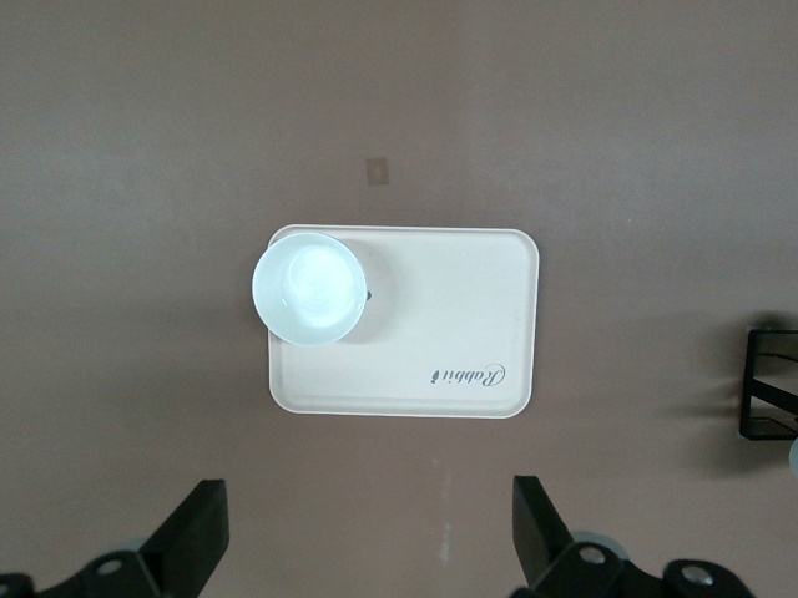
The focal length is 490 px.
I'm curious how wide the white bowl @ (308, 290) is. 4.7 inches
Distance from the cream tray @ (500, 324) to the white bowl @ (308, 290)? 8.8 inches
distance camera the cream tray @ (500, 324) 22.0 inches
